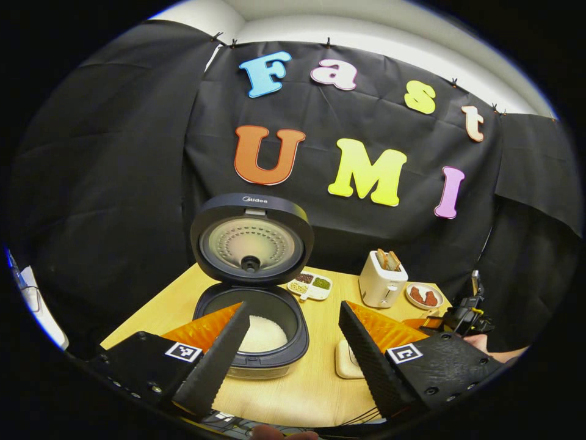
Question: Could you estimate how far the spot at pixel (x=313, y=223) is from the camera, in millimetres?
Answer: Approximately 852mm.

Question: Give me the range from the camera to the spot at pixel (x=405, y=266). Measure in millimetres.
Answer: 857mm, roughly.

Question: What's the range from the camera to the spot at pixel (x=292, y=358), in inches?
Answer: That's 9.7in.

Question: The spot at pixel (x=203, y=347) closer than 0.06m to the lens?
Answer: No.

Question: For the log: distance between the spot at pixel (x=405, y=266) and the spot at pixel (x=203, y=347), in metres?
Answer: About 1.020m apart.

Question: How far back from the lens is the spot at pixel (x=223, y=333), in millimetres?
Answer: 88mm.

